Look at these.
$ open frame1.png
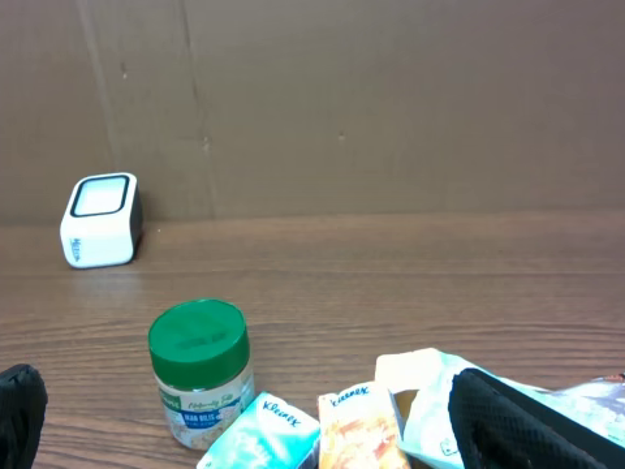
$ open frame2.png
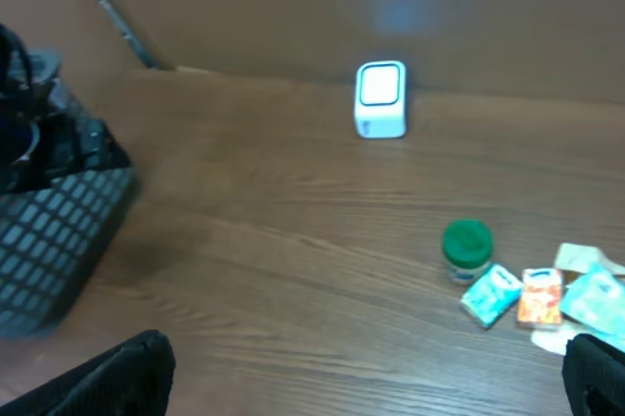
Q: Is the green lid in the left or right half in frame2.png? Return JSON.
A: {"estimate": "right"}
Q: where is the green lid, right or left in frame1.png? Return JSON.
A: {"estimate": "left"}
